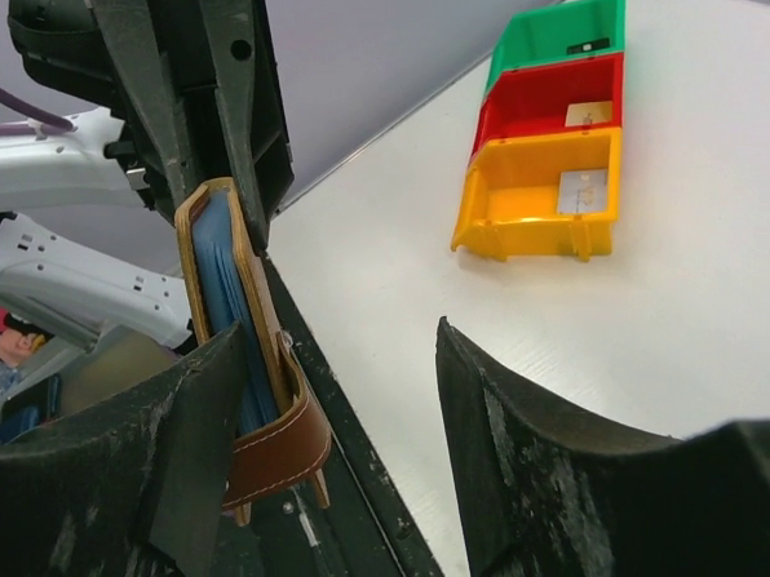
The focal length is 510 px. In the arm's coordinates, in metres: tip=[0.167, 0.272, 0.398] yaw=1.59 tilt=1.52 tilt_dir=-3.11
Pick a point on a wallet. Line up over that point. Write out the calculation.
Wallet: at (283, 442)
Where the gripper would land: (534, 539)
Error right in the image ≈ -0.021 m
Error up in the image ≈ -0.026 m, ignoring height (the point only appears above the landing spot because of the viewpoint)
Image right, in the arm's axes = (cos(yaw), sin(yaw)) = (cos(1.59), sin(1.59)) = (-0.019, 1.000)
Image up, in the arm's axes = (-sin(yaw), cos(yaw)) = (-1.000, -0.019)
Move = error right · image right + error up · image up = -0.021 · (-0.019, 1.000) + (-0.026) · (-1.000, -0.019) = (0.026, -0.021) m
Goal = tip + move = (0.167, 0.272) + (0.026, -0.021) = (0.193, 0.251) m
Length of the move = √(0.026² + (-0.021)²) = 0.033 m
Lined up before the move (within 0.02 m)? 0.033 ≥ 0.02, so no
